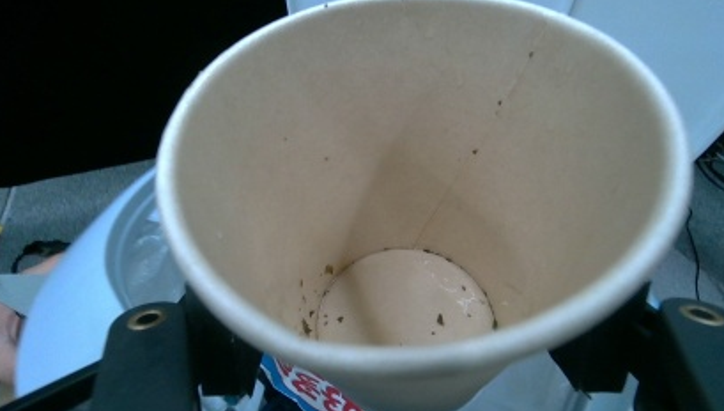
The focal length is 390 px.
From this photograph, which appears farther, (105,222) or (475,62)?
(105,222)

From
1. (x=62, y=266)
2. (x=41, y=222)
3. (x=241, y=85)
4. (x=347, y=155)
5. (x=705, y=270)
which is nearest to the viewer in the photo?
(x=241, y=85)

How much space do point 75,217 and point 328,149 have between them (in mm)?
1620

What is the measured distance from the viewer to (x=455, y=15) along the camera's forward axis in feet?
0.200

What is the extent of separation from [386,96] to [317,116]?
0.014 meters

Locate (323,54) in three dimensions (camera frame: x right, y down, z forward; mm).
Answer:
(-6, -25, 64)

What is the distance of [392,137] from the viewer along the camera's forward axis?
3.12 inches

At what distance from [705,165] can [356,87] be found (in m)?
1.950

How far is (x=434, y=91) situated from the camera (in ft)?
0.233

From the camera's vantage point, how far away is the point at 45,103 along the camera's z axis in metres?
1.113

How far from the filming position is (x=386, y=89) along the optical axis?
72 mm

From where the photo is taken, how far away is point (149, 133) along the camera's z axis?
1.315 m

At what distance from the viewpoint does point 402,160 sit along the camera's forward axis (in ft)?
0.273

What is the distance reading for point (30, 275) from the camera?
25.3 cm

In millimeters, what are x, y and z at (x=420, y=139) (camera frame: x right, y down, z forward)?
(12, -14, 79)

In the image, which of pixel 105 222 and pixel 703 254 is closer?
pixel 105 222
